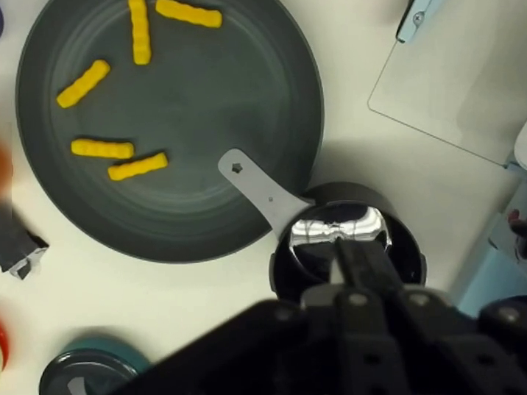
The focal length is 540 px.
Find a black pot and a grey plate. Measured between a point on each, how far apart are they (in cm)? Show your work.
Black pot: pixel (344, 194), depth ≈ 43.6 cm
Grey plate: pixel (201, 103), depth ≈ 46.2 cm
Offset in the image plane ≈ 14.2 cm
Depth offset = 46.2 − 43.6 = 2.6 cm
Distance = √(offset in the image plane² + depth offset²) = √(14.2² + 2.6²) = 14.4 cm
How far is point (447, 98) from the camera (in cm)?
45.3
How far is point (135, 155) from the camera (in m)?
0.479
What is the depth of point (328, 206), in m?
0.437
